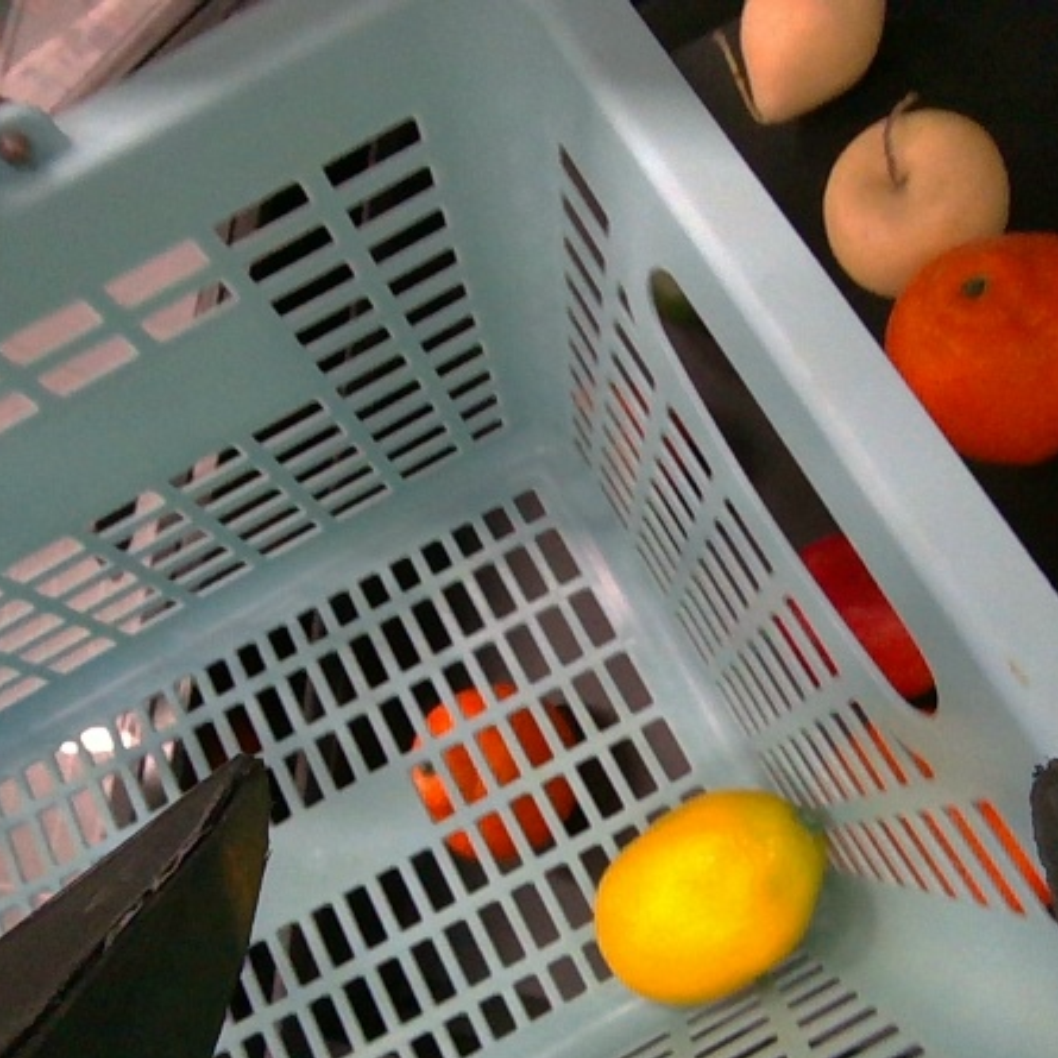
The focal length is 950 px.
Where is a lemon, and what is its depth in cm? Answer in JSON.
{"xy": [712, 892], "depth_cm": 28.1}
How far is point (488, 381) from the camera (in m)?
0.332
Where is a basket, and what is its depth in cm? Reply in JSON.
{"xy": [873, 405], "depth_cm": 15.8}
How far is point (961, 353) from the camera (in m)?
0.356
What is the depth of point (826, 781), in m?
0.273
